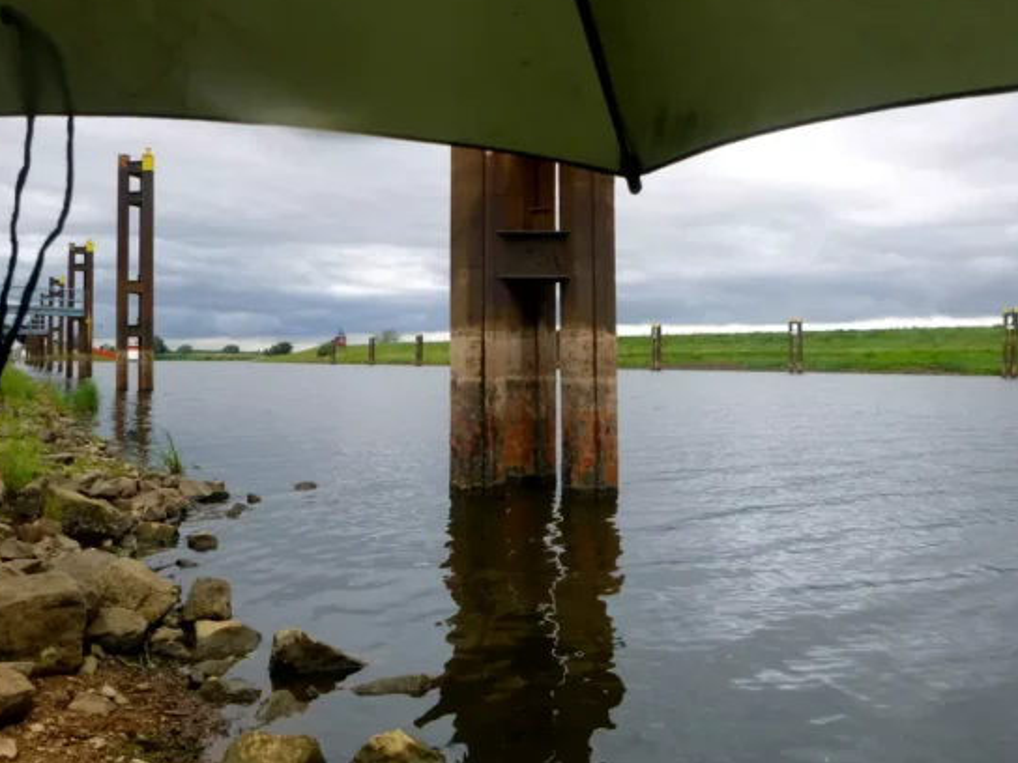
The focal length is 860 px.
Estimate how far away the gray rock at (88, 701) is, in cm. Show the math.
Endpoints: (72, 699), (114, 708)
Actual span ≈ 22.8 cm
Apparent span = √((114 - 72)² + (708 - 699)²) = 43 px
Depth = focal length · actual span / apparent span = 860 · 22.8 / 43 = 456.0 cm
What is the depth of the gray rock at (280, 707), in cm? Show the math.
Endpoints: (255, 719), (306, 702)
Actual span ≈ 33.3 cm
Apparent span = √((306 - 255)² + (719 - 702)²) = 54 px
Depth = focal length · actual span / apparent span = 860 · 33.3 / 54 = 530.3 cm
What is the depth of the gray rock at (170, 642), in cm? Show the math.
Endpoints: (146, 648), (192, 648)
Actual span ≈ 32.5 cm
Apparent span = 192 - 146 = 46 px
Depth = focal length · actual span / apparent span = 860 · 32.5 / 46 = 607.6 cm
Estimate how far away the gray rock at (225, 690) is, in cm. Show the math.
Endpoints: (197, 690), (261, 692)
Actual span ≈ 40.8 cm
Apparent span = √((261 - 197)² + (692 - 690)²) = 64 px
Depth = focal length · actual span / apparent span = 860 · 40.8 / 64 = 548.2 cm
